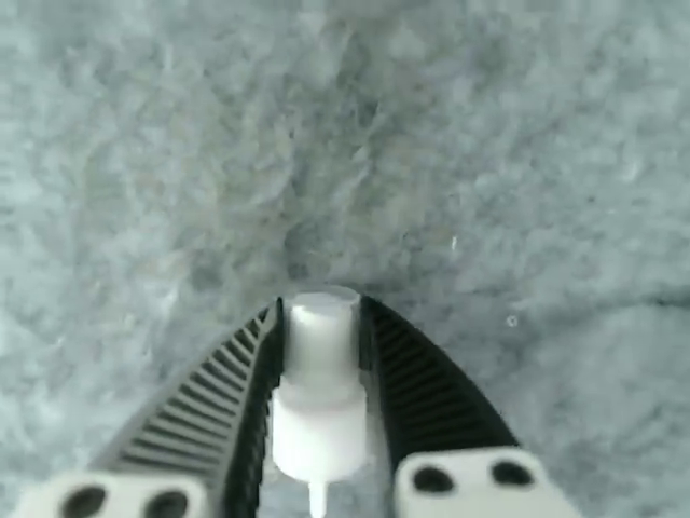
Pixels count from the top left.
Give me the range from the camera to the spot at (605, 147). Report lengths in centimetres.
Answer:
roughly 11.3 centimetres
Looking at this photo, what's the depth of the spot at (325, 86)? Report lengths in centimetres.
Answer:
roughly 10.9 centimetres
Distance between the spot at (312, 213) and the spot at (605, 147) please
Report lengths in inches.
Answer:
roughly 2.7 inches
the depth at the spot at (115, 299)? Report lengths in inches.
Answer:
roughly 4.8 inches
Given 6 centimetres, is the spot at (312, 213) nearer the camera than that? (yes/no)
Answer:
no
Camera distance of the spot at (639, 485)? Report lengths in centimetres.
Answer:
roughly 13.6 centimetres
